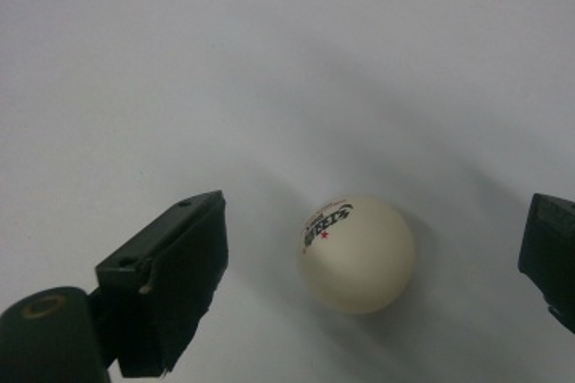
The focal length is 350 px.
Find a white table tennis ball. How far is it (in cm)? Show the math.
Position in the image: (356, 251)
Endpoints: (315, 212), (398, 295)
Size in pixels = √((398 − 315)² + (295 − 212)²) = 117 px
Actual size ≈ 3.7 cm
Depth = focal length × actual size ÷ size in pixels = 350 × 3.7 ÷ 117 = 11.1 cm
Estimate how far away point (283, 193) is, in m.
0.148
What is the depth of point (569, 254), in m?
0.075
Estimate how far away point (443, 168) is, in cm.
15.0
